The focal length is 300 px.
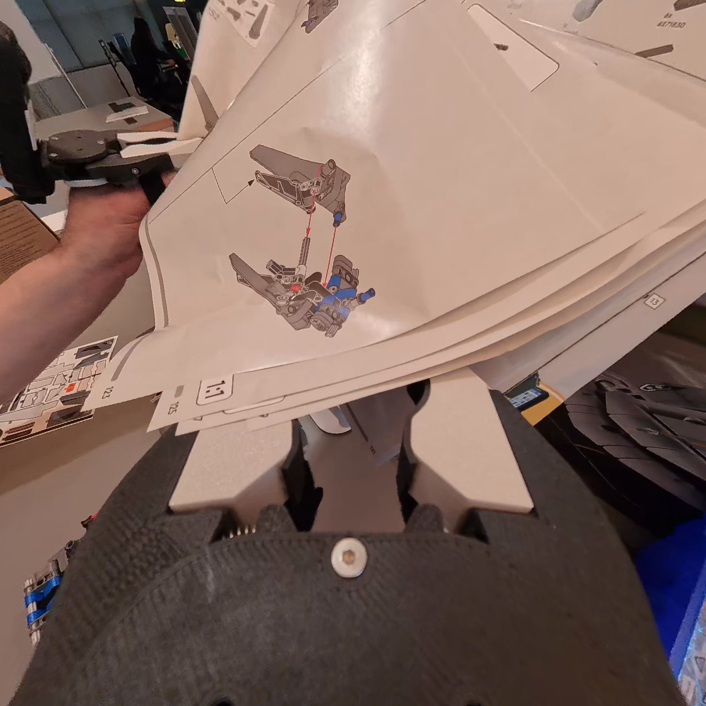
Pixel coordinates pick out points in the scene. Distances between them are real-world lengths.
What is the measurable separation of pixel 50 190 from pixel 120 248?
7.0 cm

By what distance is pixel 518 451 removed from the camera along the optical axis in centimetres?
7.2

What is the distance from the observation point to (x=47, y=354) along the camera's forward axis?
12.89 inches

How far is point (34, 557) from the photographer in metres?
0.292

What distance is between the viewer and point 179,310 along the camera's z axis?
6.85 inches

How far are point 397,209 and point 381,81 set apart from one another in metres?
0.076

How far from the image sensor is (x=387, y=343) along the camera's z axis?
0.109 meters

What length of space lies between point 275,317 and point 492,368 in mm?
99

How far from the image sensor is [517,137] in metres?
0.122

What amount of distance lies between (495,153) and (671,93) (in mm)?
55

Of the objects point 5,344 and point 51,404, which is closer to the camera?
point 5,344

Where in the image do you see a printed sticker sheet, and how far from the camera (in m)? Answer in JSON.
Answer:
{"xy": [57, 385], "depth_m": 0.435}

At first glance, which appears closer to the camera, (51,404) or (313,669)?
(313,669)

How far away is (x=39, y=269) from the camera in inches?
11.68

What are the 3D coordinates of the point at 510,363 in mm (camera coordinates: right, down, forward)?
(69, 4, 131)

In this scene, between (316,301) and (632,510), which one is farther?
(632,510)

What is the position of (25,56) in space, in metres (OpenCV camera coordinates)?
(-0.256, -0.232, 0.231)

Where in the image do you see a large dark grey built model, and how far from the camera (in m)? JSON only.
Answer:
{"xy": [641, 428], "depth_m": 0.192}

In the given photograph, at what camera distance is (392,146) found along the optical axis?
140mm
